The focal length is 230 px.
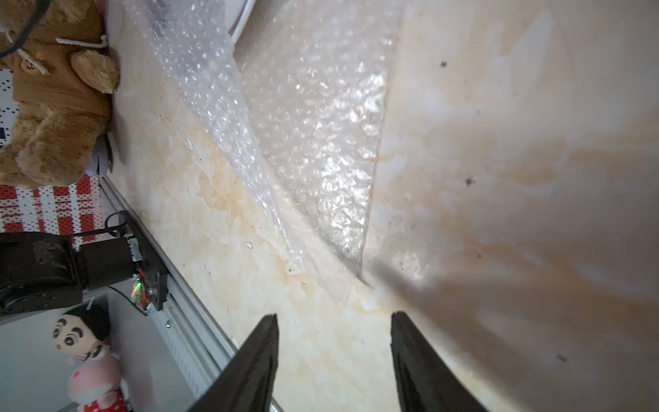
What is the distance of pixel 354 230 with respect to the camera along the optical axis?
0.415ft

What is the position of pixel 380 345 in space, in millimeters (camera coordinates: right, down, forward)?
(27, 71, 124)

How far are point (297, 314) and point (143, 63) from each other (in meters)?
0.355

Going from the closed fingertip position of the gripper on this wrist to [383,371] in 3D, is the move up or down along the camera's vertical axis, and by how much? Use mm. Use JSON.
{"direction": "down", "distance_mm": 34}

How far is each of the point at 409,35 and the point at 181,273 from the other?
326 mm

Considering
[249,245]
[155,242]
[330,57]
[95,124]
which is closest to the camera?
[330,57]

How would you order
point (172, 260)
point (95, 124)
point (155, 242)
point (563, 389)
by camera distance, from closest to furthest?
point (563, 389) → point (172, 260) → point (155, 242) → point (95, 124)

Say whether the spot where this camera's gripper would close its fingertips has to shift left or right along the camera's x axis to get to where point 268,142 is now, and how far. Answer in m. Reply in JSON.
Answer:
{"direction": "left", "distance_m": 0.041}

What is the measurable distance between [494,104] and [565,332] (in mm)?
78

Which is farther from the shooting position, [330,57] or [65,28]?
[65,28]

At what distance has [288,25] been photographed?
131mm

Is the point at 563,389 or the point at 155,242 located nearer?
the point at 563,389

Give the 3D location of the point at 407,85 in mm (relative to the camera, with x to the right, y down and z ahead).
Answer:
(34, -48, 101)

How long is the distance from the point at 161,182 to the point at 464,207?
0.345m

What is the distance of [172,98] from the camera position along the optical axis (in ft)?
0.834

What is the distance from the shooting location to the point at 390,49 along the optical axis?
10.3cm

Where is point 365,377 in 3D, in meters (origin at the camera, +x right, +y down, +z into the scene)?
(0.020, 0.093, 0.132)

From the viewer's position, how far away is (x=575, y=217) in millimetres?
75

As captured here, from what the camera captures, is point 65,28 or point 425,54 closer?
point 425,54

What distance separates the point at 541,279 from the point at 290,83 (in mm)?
143

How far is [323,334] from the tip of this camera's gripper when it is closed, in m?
0.062

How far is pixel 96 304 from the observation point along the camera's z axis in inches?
24.37

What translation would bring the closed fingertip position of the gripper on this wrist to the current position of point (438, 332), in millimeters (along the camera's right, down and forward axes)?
(49, 4, 9)

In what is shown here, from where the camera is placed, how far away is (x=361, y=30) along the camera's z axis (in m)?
0.109

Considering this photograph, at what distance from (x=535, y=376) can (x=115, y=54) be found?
0.583 metres

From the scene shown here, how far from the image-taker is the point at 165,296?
328 mm

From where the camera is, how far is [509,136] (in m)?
0.083
